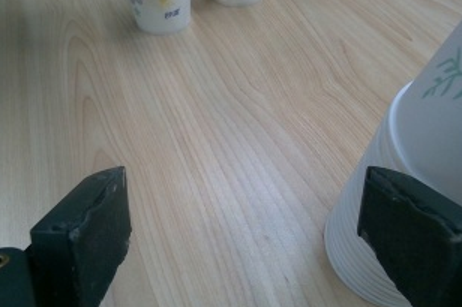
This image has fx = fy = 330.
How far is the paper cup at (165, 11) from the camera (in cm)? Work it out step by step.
True span ≈ 5.0 cm
Edge pixels: (134, 11), (189, 11)
Span in the image = 189 − 134 = 55 px
Distance from the camera = focal length × true span ÷ span in the image = 330 × 5.0 ÷ 55 = 30.0 cm
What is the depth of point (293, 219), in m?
0.20
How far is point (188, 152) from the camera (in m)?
0.23
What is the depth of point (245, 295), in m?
0.17
